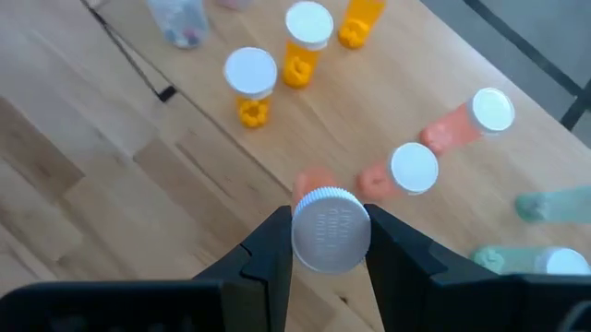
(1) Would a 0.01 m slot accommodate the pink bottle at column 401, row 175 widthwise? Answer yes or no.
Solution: No
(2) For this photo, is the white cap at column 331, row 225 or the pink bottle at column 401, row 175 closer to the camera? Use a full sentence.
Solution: Between the pink bottle at column 401, row 175 and the white cap at column 331, row 225, the nearer to the camera turns out to be the white cap.
